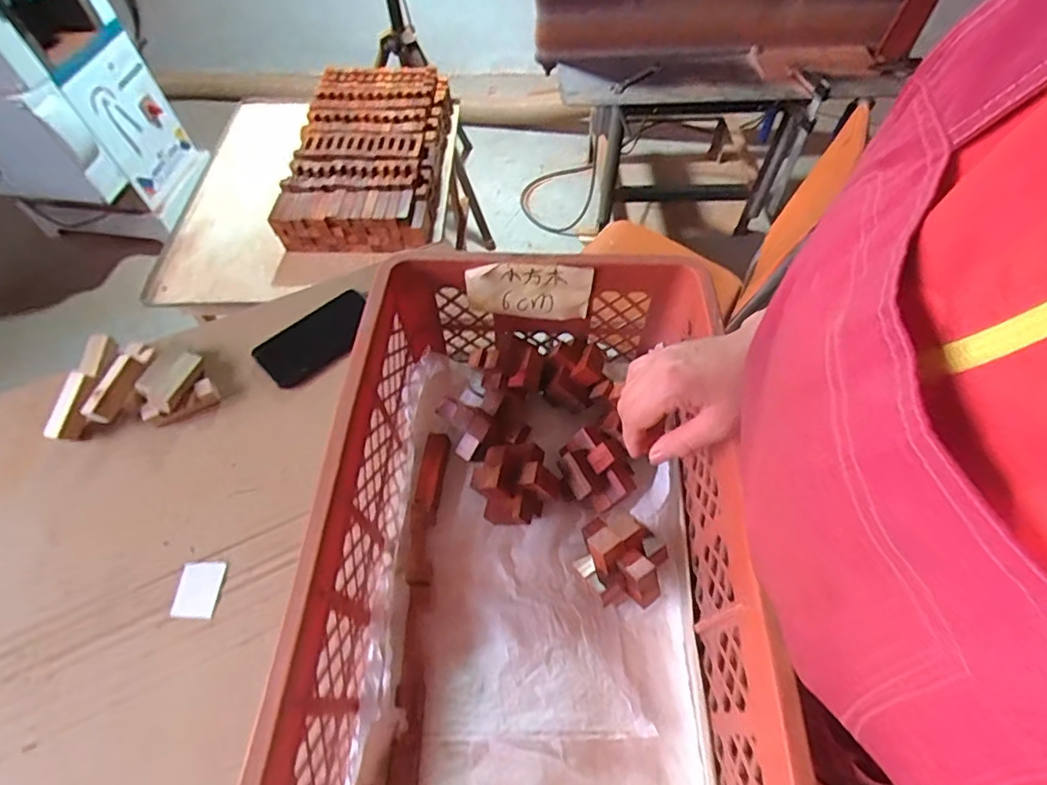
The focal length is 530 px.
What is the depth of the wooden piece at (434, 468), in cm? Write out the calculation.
Endpoints: (440, 433), (425, 507)
Actual size ≈ 8.1 cm
Size in the image = √((440 − 425)² + (507 − 433)²) = 76 px
Depth = focal length × actual size ÷ size in the image = 530 × 8.1 ÷ 76 = 56.5 cm
